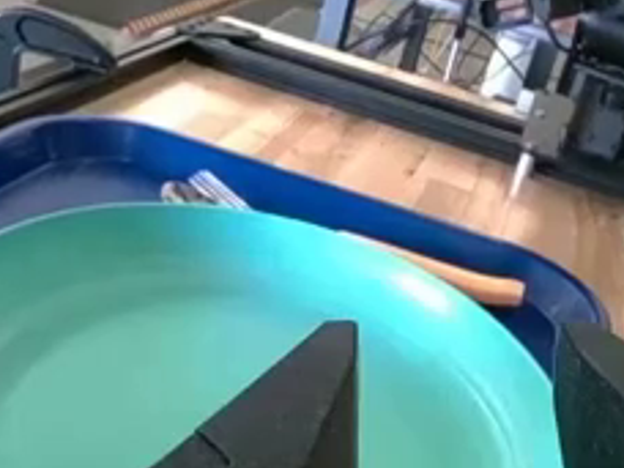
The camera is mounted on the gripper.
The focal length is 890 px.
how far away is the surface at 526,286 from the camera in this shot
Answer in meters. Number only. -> 0.523
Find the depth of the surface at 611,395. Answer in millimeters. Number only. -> 84
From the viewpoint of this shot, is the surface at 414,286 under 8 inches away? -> no
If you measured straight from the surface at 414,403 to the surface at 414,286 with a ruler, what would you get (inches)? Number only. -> 2.5
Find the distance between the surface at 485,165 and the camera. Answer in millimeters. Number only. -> 731
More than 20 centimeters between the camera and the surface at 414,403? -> yes
